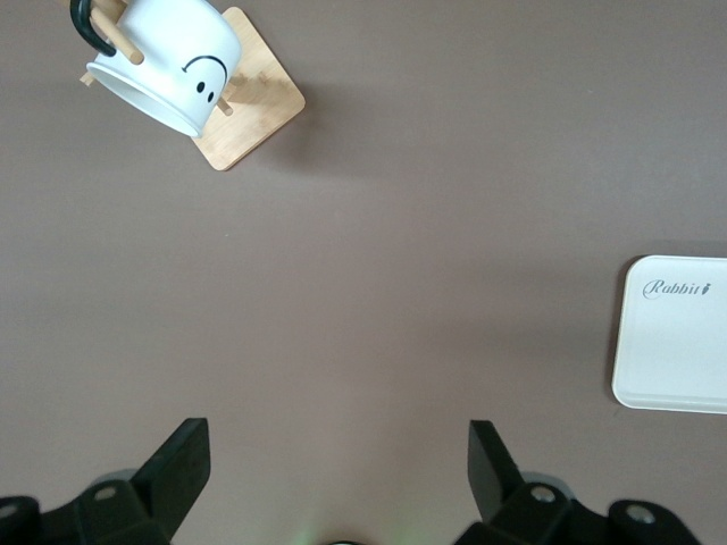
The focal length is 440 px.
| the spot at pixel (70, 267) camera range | 26.3in |
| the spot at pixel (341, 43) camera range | 23.1in |
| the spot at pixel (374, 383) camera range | 26.0in |
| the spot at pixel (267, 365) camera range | 26.3in |
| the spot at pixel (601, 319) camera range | 24.4in |
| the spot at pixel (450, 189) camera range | 23.9in |
